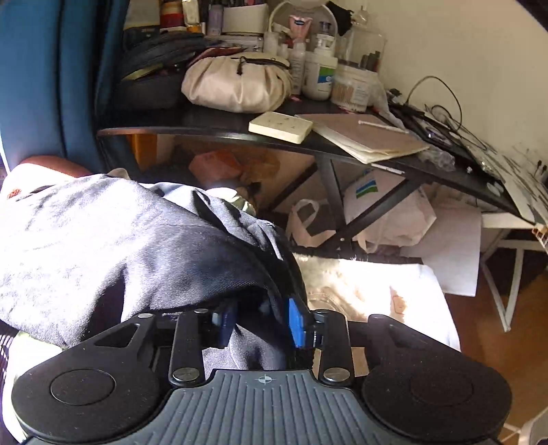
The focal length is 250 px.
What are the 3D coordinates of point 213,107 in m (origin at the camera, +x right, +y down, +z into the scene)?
(-0.088, -0.242, 0.426)

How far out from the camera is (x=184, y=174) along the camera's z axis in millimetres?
767

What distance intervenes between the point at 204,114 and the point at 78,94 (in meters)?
0.239

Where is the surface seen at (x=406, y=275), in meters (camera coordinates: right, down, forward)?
(0.309, 0.078, 0.489)

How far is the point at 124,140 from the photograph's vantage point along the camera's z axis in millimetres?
480

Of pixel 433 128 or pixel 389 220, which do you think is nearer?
pixel 433 128

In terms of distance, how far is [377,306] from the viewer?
0.396 meters

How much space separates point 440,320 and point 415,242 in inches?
19.00

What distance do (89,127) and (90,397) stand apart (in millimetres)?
488

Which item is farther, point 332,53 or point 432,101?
point 432,101

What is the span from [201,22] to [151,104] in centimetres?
34.1

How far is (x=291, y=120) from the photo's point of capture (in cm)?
39.6

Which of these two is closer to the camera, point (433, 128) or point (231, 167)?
point (433, 128)

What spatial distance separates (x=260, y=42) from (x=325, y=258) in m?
0.574

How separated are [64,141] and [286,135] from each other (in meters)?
0.401

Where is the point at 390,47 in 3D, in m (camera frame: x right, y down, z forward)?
(0.456, -0.674, 0.636)

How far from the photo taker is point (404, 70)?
0.682 m

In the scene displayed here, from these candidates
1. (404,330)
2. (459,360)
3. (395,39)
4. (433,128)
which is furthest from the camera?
(395,39)

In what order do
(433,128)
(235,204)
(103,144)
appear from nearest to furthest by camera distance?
(235,204)
(103,144)
(433,128)

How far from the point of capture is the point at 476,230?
0.704 metres

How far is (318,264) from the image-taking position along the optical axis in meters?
0.451

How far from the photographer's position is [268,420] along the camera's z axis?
1.68 inches

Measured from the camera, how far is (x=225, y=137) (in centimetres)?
38.3
